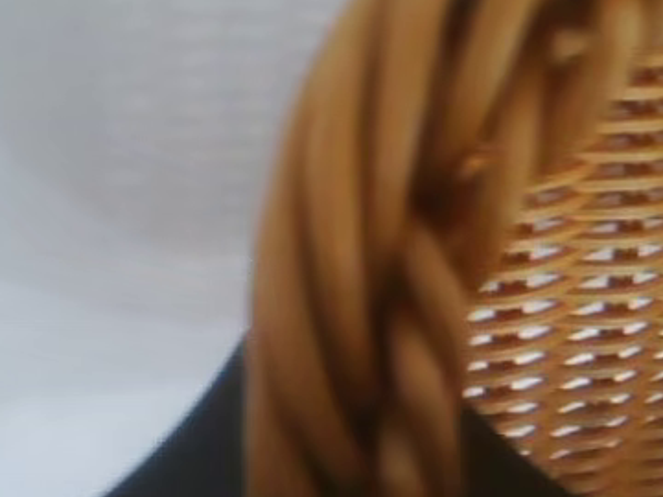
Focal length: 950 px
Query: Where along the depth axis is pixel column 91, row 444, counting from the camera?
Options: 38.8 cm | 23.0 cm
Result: 23.0 cm
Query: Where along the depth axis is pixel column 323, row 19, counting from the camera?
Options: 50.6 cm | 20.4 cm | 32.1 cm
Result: 20.4 cm
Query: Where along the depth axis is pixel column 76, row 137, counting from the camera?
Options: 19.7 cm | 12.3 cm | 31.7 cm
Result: 19.7 cm
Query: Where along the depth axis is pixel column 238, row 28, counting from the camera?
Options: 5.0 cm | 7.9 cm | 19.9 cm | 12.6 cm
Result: 19.9 cm
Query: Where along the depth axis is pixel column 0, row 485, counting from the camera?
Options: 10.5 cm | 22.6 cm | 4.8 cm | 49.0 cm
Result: 22.6 cm
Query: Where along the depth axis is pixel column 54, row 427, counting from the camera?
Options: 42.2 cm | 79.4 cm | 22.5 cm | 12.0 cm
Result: 22.5 cm
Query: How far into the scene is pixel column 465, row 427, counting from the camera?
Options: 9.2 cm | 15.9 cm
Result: 9.2 cm
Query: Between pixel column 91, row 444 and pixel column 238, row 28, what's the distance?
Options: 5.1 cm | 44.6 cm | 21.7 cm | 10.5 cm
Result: 10.5 cm
